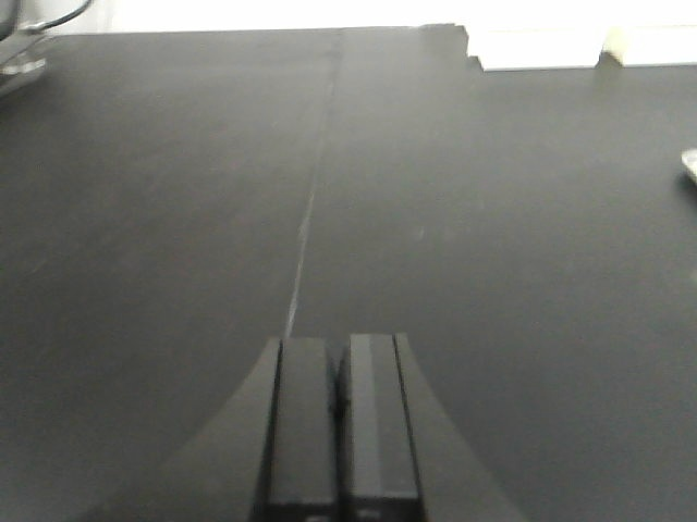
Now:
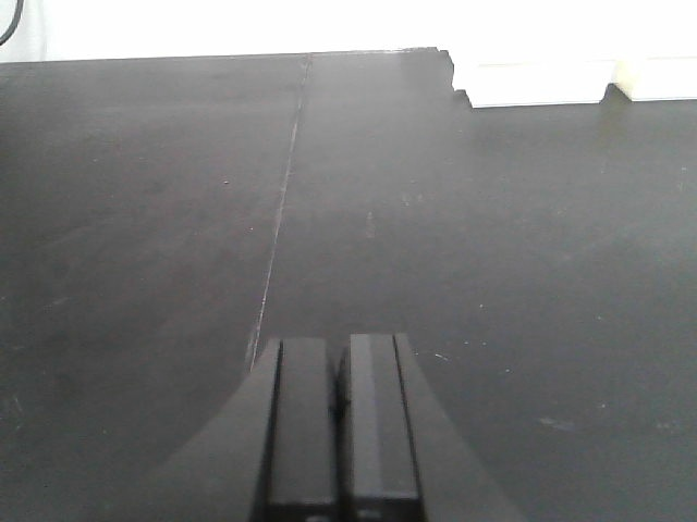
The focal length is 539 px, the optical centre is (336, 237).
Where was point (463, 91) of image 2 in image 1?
[475, 57]
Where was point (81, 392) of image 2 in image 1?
[178, 253]
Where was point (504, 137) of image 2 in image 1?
[510, 93]
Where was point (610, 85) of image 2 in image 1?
[603, 53]
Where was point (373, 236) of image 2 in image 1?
[397, 161]
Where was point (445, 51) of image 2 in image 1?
[462, 26]
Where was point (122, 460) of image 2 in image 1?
[215, 290]
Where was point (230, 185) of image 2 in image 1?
[278, 126]
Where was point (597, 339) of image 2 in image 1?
[572, 227]
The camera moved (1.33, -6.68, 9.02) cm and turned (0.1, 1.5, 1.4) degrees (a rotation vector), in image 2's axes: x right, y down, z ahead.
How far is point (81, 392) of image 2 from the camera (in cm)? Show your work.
In image 1: (178, 253)
Lens distortion: small
Corrected for the turn = (178, 253) rotated by (-0.1, -1.5, -1.4) degrees = (163, 258)
Disparity in y = 258 - 392 = -134 px
Pixels from centre = 258 - 237 = 21 px
Depth = (focal length * move down - pixels from centre * move ahead) / disparity = (539 * (-6.68) - 21 * 9.02) / (-134) = (-3600.52 - 189.42) / (-134) = -3789.94 / (-134) = 28.3 cm
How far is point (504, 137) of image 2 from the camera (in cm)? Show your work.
In image 1: (510, 93)
Lens distortion: small
Corrected for the turn = (510, 93) rotated by (-0.1, -1.5, -1.4) degrees = (491, 91)
Disparity in y = 91 - 137 = -46 px
Pixels from centre = 91 - 237 = -146 px
Depth = (focal length * move down - pixels from centre * move ahead) / disparity = (539 * (-6.68) - (-146) * 9.02) / (-46) = (-3600.52 - (-1316.92)) / (-46) = -2283.6 / (-46) = 49.6 cm
